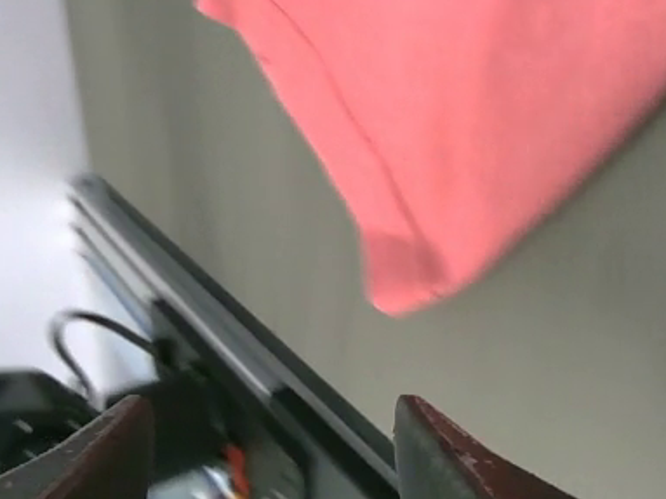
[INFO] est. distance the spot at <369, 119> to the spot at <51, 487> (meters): 0.162
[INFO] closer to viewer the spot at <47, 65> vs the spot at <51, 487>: spot at <51, 487>
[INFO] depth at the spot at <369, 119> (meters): 0.223
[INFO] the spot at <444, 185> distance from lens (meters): 0.200
